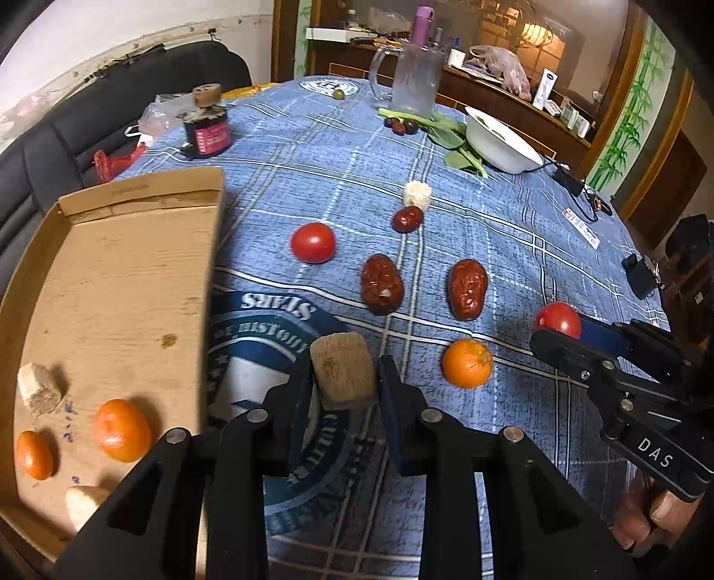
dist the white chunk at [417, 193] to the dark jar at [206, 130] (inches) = 9.8
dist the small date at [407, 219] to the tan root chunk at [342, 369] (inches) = 6.3
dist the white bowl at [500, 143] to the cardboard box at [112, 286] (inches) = 18.5
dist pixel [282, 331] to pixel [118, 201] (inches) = 8.3
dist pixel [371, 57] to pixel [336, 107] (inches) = 28.0
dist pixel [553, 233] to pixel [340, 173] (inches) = 11.1
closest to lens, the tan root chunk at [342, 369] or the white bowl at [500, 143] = tan root chunk
